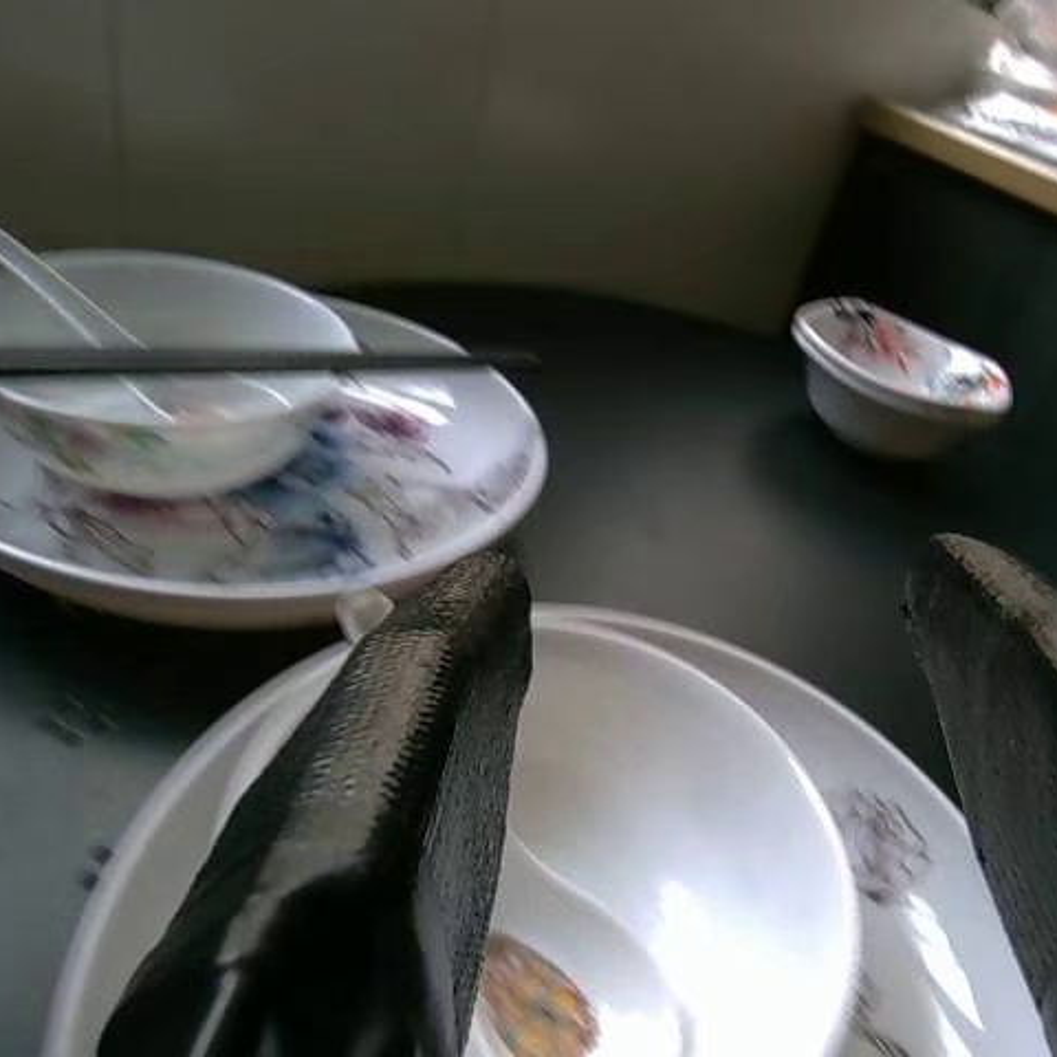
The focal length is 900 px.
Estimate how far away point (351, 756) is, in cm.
6.2
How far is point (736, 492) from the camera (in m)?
0.440
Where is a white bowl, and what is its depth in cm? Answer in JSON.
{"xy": [908, 395], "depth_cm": 47.0}
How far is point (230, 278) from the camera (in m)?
0.368
